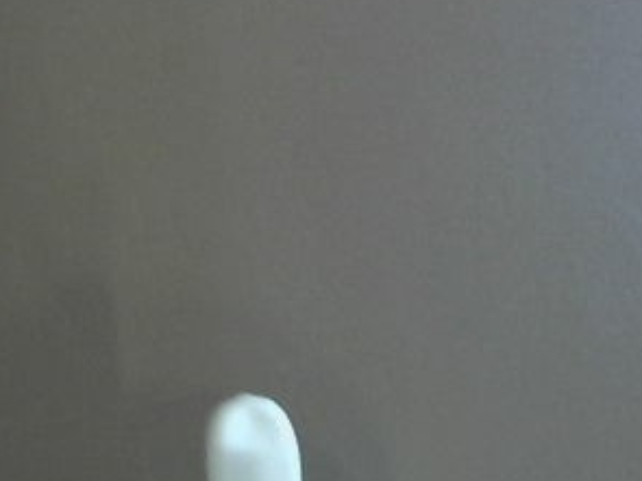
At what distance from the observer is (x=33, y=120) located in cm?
23.8

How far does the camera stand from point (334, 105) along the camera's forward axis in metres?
0.261

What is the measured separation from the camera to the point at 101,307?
9.47 inches

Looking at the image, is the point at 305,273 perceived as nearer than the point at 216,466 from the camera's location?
No

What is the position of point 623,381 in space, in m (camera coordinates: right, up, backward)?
(0.084, -0.039, -0.283)

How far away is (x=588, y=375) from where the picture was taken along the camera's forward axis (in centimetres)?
28.0

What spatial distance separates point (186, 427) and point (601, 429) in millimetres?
116

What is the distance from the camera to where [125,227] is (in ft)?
0.798

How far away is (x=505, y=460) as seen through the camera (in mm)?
271

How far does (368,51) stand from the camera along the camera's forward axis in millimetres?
265

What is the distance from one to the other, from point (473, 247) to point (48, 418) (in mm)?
117

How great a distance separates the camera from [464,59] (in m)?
0.273

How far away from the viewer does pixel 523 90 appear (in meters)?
0.278

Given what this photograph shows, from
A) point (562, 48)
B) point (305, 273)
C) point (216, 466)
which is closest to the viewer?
point (216, 466)

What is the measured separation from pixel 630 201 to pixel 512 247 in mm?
39

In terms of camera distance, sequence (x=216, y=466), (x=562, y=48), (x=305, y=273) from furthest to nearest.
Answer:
1. (x=562, y=48)
2. (x=305, y=273)
3. (x=216, y=466)

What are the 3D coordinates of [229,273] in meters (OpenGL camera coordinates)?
(-0.023, -0.008, -0.251)

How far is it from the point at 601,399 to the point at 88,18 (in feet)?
0.555

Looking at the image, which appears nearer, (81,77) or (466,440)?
(81,77)

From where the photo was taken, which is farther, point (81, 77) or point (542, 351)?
point (542, 351)

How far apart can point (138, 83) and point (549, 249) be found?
119 mm

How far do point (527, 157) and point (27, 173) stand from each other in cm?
13.2

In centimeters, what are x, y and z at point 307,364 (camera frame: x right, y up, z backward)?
(-0.3, -3.1, -25.6)
